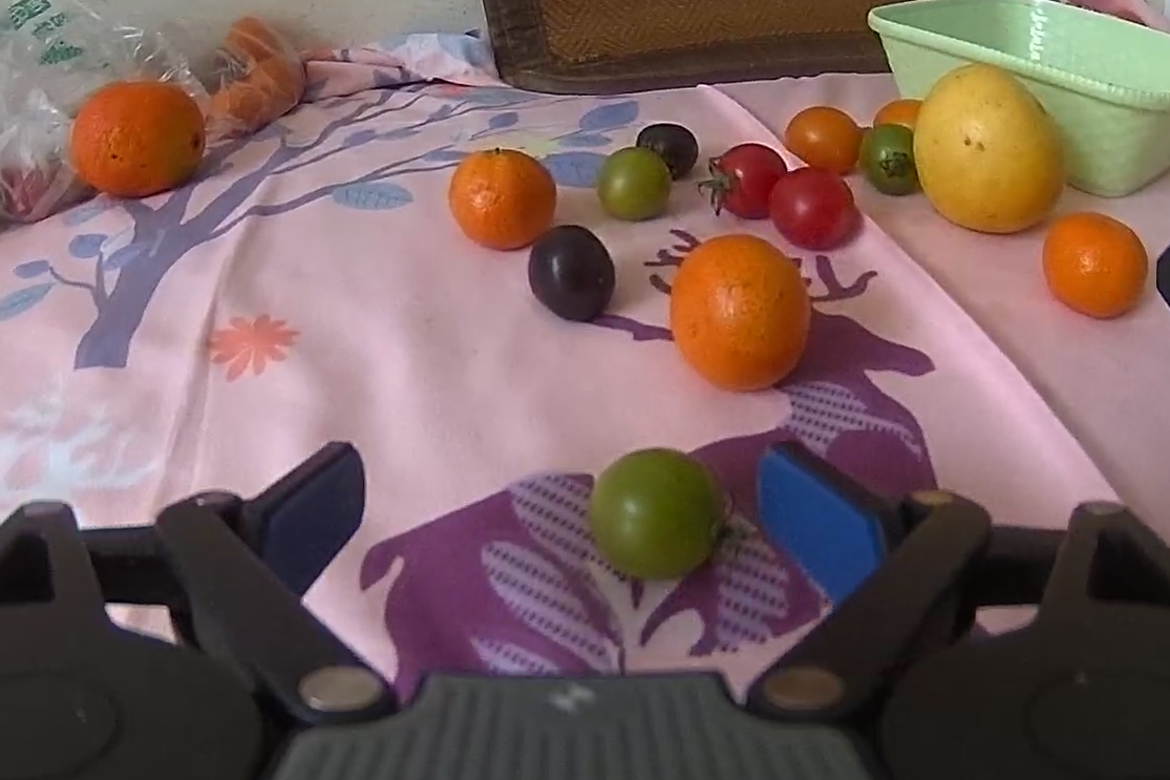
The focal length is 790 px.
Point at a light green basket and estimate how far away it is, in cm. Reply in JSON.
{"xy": [1126, 117], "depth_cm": 25.2}
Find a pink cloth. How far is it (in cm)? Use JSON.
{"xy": [111, 358], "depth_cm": 24.2}
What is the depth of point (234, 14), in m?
0.49
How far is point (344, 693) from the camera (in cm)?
5.8
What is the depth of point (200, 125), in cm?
37.9
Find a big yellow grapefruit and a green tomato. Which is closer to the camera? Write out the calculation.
Big yellow grapefruit: at (985, 145), depth ≈ 24.1 cm
Green tomato: at (659, 510), depth ≈ 15.2 cm
Compare the depths: 15.2 < 24.1
Answer: green tomato
